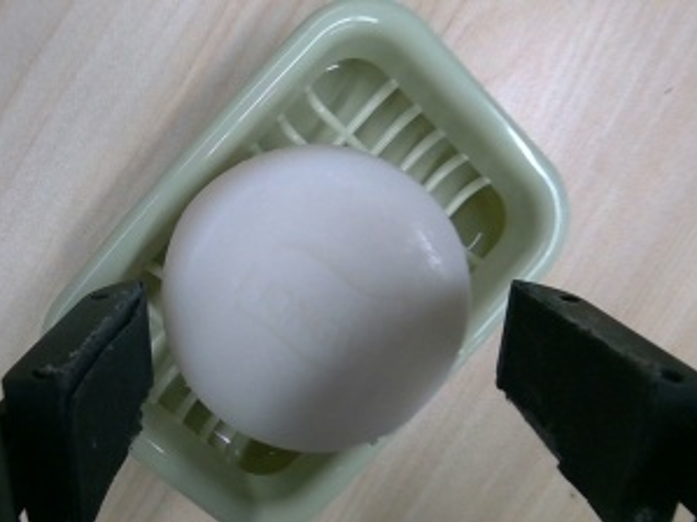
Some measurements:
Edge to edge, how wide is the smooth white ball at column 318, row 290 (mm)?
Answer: 57
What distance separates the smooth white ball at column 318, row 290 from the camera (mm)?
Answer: 102
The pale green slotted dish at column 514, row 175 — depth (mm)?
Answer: 130
